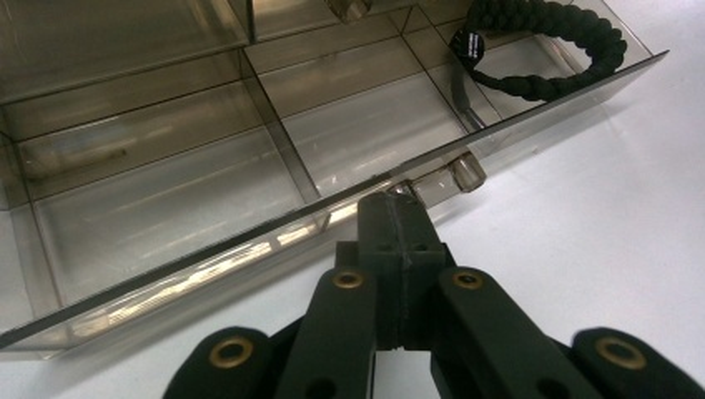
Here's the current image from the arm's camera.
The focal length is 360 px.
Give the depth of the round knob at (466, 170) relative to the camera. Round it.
11 cm
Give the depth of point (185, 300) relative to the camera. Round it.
10 cm
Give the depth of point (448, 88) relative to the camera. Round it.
16 cm
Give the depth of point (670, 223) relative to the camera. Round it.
15 cm
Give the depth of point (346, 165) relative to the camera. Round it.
13 cm
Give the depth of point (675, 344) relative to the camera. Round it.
13 cm
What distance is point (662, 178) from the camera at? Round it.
16 cm
